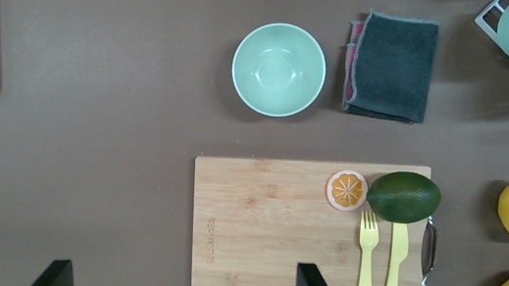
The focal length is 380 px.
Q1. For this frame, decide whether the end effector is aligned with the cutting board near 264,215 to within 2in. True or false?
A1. false

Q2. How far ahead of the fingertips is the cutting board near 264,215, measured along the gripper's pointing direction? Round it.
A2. ~37cm

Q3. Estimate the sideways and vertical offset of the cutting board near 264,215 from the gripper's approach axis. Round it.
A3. 9cm right, then 10cm down

